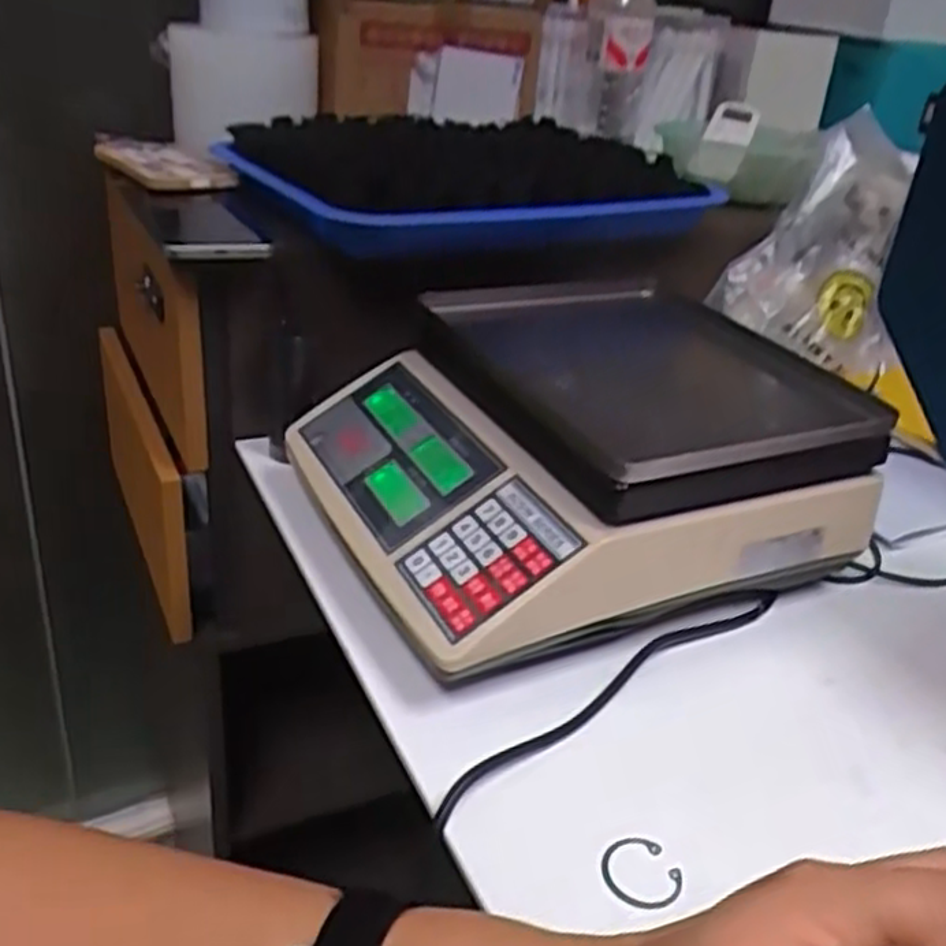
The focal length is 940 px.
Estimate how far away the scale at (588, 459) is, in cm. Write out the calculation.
Endpoints: (344, 546), (878, 398)
Physical span ≈ 37.3 cm
Span in the image = √((878 - 344)² + (546 - 398)²) = 554 px
Distance = focal length · physical span / span in the image = 940 · 37.3 / 554 = 63.3 cm
